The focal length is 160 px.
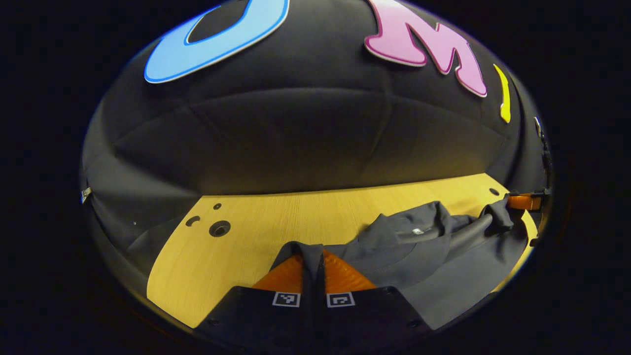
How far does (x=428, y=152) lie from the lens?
0.936 ft

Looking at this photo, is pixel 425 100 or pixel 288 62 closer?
pixel 288 62

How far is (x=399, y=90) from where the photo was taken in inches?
7.43

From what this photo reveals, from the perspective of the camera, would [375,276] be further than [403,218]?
No

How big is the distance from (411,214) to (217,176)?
43.1 cm

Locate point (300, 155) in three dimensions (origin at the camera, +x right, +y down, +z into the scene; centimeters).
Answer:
(-2.6, -5.4, 28.7)

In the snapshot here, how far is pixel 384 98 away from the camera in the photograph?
0.20 meters

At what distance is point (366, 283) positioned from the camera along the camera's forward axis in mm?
79

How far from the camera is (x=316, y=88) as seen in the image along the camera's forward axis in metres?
0.19

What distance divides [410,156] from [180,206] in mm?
638

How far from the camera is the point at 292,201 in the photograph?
35.3 centimetres

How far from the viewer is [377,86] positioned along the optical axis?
18.7 cm

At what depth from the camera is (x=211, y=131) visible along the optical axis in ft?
0.73

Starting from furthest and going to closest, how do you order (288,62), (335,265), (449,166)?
(449,166)
(288,62)
(335,265)

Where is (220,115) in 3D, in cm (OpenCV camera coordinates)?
(-15.5, -12.3, 20.4)

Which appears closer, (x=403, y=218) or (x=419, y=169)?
(x=403, y=218)

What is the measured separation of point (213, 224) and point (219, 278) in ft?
0.51

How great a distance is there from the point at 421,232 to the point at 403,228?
0.04 metres

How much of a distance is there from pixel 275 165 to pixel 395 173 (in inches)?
10.64

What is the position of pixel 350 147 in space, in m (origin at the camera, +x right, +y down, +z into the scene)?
(0.065, -0.071, 0.278)

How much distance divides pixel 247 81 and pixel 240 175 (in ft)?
0.72

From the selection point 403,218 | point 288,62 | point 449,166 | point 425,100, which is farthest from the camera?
point 449,166

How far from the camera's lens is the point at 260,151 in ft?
0.89
